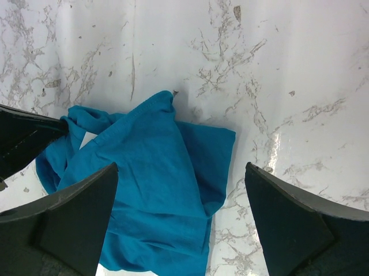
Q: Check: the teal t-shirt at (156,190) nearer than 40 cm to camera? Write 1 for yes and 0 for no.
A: 1
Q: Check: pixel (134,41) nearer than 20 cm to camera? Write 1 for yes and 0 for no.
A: 0
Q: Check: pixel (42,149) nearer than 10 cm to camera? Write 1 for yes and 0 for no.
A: 0
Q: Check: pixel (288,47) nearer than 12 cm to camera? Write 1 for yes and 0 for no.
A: 0
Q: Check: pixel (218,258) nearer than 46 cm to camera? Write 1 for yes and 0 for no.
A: 1
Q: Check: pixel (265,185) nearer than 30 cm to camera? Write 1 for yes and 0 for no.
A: 1
